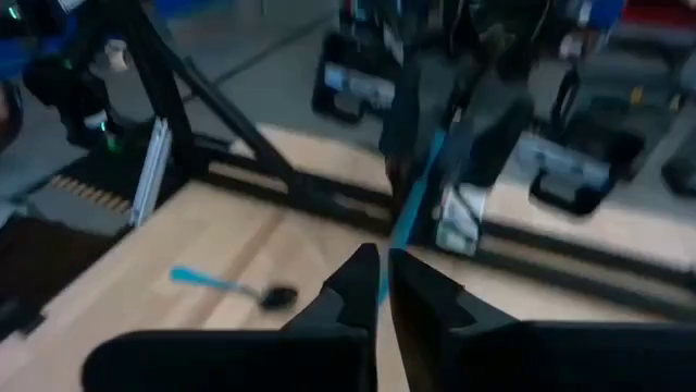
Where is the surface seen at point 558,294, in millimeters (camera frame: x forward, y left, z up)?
(403, -240, -111)

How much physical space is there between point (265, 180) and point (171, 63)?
20.4cm

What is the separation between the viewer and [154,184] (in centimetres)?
49.8

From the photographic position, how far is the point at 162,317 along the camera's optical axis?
0.388 metres

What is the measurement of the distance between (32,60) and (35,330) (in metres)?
0.435

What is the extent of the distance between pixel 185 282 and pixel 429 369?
420 millimetres

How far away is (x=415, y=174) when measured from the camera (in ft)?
0.476

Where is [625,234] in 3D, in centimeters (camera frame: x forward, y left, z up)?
(46.0, -36.3, -4.8)

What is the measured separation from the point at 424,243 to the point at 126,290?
365 mm

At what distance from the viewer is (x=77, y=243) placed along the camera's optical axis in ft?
1.539

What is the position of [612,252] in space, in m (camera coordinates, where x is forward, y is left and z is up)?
(0.427, -0.321, -0.066)

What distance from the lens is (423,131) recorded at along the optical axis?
15.9 cm

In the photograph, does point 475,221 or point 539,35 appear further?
point 475,221

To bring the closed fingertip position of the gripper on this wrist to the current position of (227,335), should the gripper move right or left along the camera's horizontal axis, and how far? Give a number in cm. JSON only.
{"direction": "left", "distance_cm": 2.3}

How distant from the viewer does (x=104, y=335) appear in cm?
37.1

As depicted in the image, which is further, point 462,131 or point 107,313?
point 107,313

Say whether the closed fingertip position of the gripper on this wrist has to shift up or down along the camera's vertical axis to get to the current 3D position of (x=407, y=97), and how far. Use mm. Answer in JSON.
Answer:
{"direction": "up", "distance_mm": 71}

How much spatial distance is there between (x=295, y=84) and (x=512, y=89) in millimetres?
2741

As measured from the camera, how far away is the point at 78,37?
54.3 centimetres

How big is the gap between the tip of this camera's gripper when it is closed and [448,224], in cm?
35.6

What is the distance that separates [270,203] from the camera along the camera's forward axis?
528 millimetres

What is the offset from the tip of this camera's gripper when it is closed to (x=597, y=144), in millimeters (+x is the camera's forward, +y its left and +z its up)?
(74, -119, 47)

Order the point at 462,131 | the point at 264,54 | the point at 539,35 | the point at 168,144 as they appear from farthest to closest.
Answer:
the point at 264,54 → the point at 168,144 → the point at 539,35 → the point at 462,131

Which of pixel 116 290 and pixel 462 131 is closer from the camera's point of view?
pixel 462 131

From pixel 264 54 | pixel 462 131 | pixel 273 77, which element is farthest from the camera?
pixel 264 54

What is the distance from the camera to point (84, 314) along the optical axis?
15.37 inches

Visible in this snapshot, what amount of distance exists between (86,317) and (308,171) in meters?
0.339
